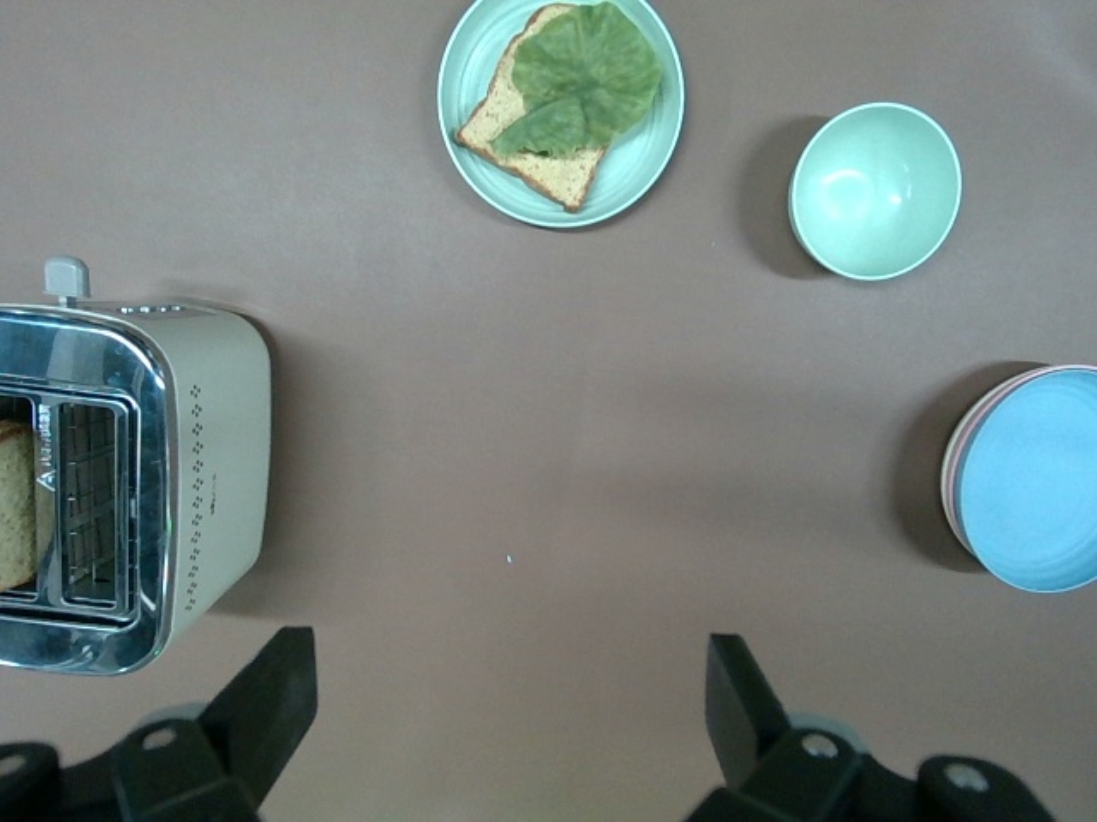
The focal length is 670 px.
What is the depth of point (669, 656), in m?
0.64
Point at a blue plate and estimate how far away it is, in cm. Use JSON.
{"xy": [1025, 475], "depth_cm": 59.1}
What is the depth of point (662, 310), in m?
0.58
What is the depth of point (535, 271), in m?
0.58
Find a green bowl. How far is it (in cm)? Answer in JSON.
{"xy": [875, 192], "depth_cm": 55.5}
